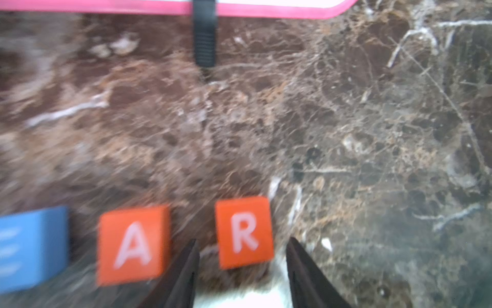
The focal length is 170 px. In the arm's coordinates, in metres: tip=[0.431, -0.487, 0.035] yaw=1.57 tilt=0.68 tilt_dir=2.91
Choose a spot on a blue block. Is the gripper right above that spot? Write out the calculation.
Blue block: pixel (47, 256)
Going straight down, the gripper lands at: (241, 247)
Error right in the picture ~ -0.093 m
Error up in the picture ~ 0.001 m
Picture right, in the arm's axes = (cos(yaw), sin(yaw)) = (cos(1.57), sin(1.57)) = (0.001, 1.000)
Picture up, in the arm's axes = (-sin(yaw), cos(yaw)) = (-1.000, 0.001)
Move = error right * picture right + error up * picture up = -0.093 * (0.001, 1.000) + 0.001 * (-1.000, 0.001) = (-0.001, -0.093) m
Target = tip + move = (0.431, -0.487) + (-0.001, -0.093) = (0.430, -0.580) m
Distance to move = sqrt((-0.001)**2 + (-0.093)**2) = 0.093 m
Lined up (within 0.02 m)? 0.093 >= 0.02, so no
